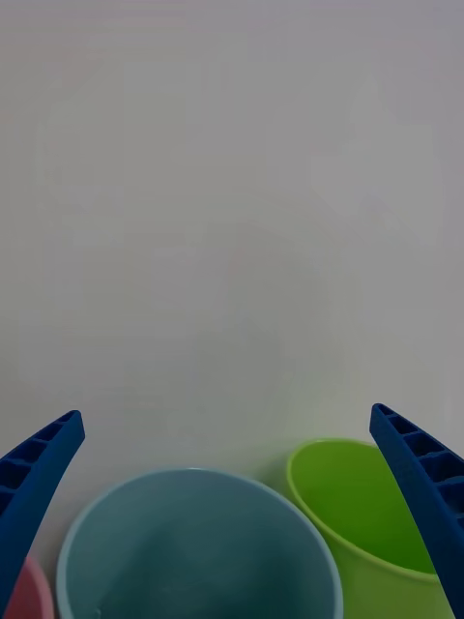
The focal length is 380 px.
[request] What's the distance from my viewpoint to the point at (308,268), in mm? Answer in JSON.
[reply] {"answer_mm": 330}
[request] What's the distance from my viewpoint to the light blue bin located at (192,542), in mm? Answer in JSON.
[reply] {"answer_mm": 298}
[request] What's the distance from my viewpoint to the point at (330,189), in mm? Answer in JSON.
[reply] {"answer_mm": 319}
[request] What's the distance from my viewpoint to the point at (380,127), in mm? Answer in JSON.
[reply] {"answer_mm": 330}
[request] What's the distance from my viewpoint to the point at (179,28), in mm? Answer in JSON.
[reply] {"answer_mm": 240}
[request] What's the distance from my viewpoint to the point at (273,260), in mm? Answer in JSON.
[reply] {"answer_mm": 309}
